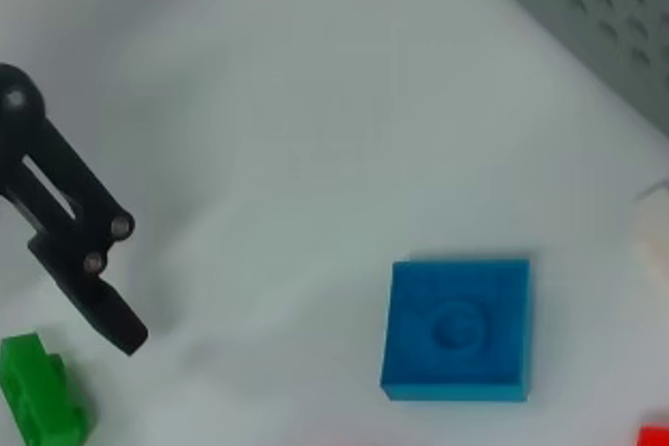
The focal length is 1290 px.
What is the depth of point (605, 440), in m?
0.283
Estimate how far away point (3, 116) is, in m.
0.240
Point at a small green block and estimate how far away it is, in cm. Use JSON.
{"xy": [41, 399], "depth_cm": 31.8}
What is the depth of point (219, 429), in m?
0.314
